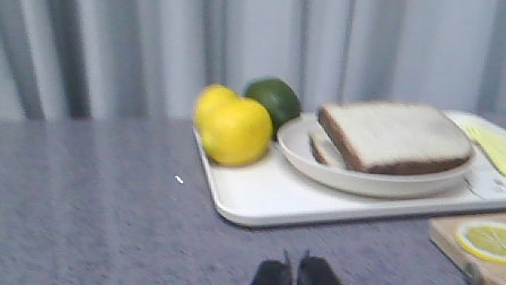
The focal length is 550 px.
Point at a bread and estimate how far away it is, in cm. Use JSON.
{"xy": [383, 137], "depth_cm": 52.7}
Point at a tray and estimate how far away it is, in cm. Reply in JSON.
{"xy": [264, 193], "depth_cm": 50.9}
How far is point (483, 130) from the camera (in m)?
0.697
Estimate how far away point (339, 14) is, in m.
0.726
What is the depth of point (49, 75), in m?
0.687
